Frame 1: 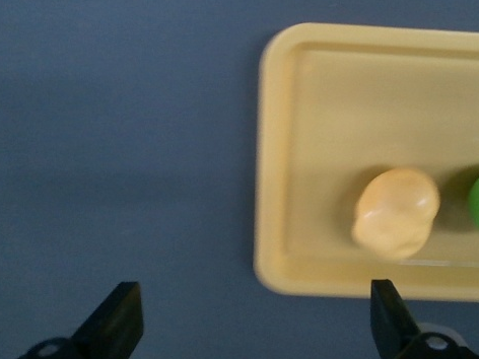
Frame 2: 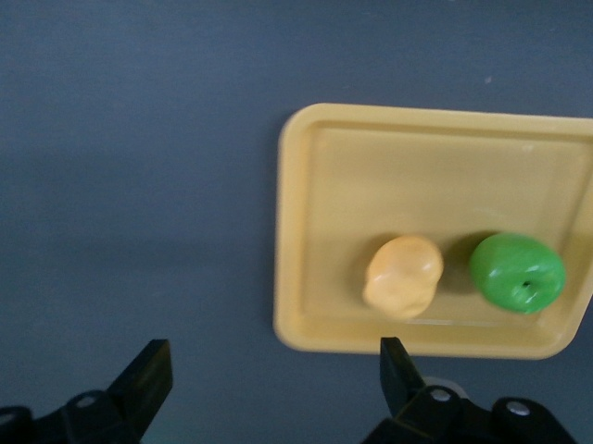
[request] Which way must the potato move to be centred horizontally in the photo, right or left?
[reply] Left.
